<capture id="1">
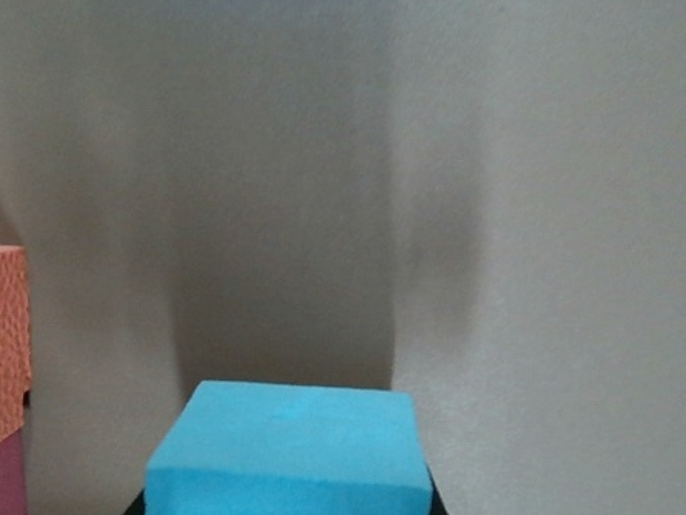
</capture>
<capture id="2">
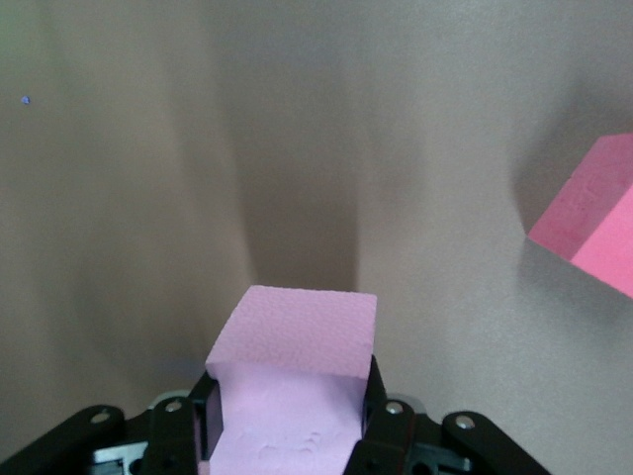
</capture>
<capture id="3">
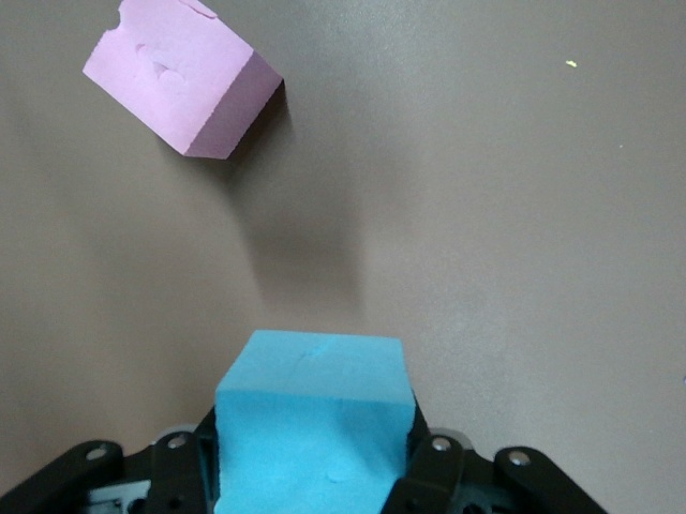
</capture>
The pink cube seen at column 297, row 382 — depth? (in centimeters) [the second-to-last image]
~12.6 centimeters

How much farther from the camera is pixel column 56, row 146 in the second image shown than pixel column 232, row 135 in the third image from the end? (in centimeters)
8.5 centimeters

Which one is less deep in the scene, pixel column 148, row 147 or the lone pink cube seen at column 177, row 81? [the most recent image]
The lone pink cube seen at column 177, row 81

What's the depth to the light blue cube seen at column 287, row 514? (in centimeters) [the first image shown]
~11.7 centimeters

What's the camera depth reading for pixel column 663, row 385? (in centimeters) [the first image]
~19.3 centimeters

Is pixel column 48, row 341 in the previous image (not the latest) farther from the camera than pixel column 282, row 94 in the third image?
Yep

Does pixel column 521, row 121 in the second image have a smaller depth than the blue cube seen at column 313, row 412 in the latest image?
Nope

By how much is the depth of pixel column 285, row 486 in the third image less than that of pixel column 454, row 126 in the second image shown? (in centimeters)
8.3 centimeters

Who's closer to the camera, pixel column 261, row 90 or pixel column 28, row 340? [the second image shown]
Pixel column 261, row 90

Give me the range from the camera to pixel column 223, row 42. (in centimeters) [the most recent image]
~18.7 centimeters

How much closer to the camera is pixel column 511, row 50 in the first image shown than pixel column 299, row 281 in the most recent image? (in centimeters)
8.8 centimeters

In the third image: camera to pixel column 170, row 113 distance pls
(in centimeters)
~19.6 centimeters

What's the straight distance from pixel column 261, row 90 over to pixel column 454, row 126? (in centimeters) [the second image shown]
~11.2 centimeters

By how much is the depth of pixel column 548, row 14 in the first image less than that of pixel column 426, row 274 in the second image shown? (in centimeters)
4.6 centimeters

